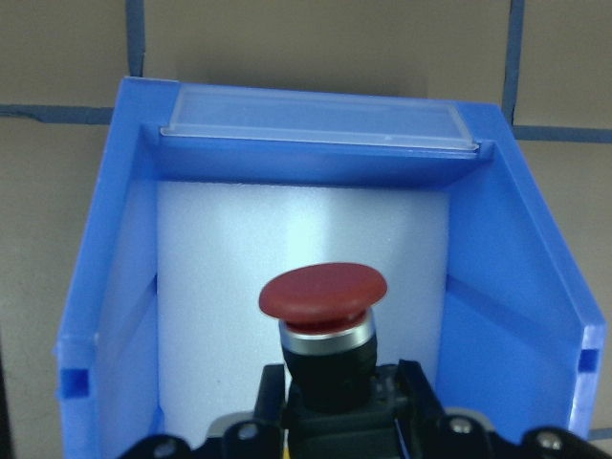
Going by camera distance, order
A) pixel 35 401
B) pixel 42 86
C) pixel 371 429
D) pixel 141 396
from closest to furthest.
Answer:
pixel 371 429, pixel 141 396, pixel 42 86, pixel 35 401

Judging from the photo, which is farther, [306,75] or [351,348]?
[306,75]

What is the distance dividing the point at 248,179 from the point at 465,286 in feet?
0.457

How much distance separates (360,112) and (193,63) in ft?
0.358

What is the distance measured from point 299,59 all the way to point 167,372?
0.204 meters

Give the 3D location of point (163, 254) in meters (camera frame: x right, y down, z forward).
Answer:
(-0.081, 0.014, 0.249)

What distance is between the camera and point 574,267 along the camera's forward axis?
0.190 metres

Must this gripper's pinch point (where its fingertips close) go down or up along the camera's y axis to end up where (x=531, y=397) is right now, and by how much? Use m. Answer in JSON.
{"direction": "down", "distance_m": 0.020}

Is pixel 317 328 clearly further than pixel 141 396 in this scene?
No

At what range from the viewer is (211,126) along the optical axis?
0.685 feet

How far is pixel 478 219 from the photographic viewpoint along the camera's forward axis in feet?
0.800

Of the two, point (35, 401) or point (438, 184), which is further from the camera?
point (35, 401)

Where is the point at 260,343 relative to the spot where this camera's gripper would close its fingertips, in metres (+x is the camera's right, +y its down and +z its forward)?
(-0.040, 0.011, 0.108)

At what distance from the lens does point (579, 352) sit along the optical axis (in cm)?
17.7

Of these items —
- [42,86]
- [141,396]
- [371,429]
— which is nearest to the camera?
[371,429]

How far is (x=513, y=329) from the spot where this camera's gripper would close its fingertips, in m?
0.106

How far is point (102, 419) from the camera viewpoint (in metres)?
0.153

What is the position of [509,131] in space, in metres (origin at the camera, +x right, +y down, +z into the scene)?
(0.107, -0.052, 0.236)

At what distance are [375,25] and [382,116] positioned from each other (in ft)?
0.279

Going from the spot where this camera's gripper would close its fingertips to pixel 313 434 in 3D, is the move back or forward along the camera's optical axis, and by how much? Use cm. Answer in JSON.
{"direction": "back", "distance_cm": 2.9}

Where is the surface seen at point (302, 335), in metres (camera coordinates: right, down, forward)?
(-0.002, 0.032, 0.134)

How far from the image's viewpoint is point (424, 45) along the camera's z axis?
0.938ft

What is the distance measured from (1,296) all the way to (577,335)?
309mm

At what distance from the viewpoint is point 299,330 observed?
13.5 cm

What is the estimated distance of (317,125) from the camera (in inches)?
8.65

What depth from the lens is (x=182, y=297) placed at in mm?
255
